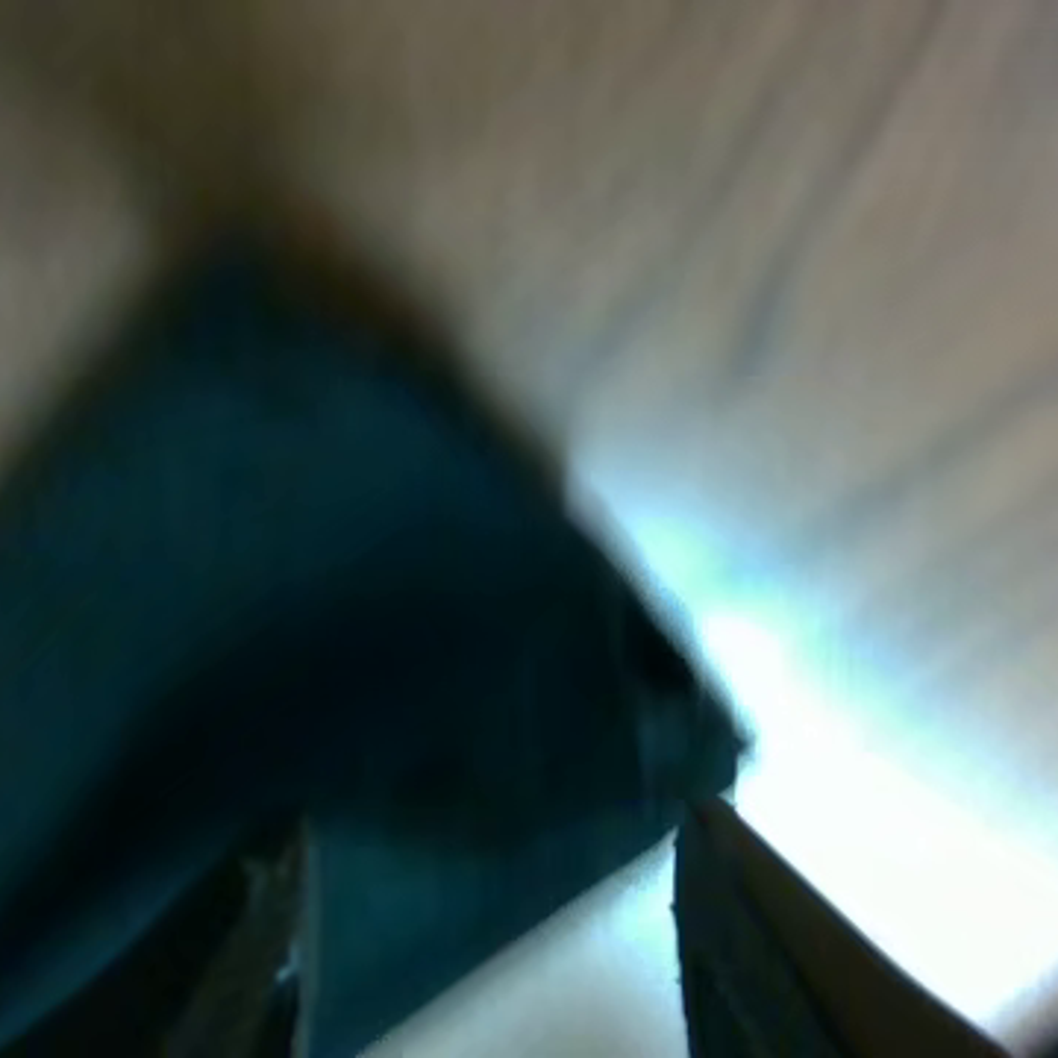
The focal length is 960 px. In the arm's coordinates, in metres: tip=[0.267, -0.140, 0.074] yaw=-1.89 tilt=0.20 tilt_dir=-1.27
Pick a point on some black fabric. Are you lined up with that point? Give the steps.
Black fabric: at (271, 618)
Going straight down, the gripper lands at: (414, 568)
Gap right in the picture ≈ -0.026 m
Gap up in the picture ≈ -0.010 m
Picture right, in the arm's axes = (cos(yaw), sin(yaw)) = (cos(-1.89), sin(-1.89)) = (-0.314, -0.949)
Picture up, in the arm's axes = (-sin(yaw), cos(yaw)) = (0.949, -0.314)
Move = gap right × picture right + gap up × picture up = -0.026 × (-0.314, -0.949) + (-0.010) × (0.949, -0.314) = (-0.001, 0.028) m
Goal = tip + move = (0.267, -0.140) + (-0.001, 0.028) = (0.266, -0.112) m
Length of the move = √((-0.001)² + 0.028²) = 0.028 m
Lined up (within 0.02 m)? 0.028 ≥ 0.02, so no
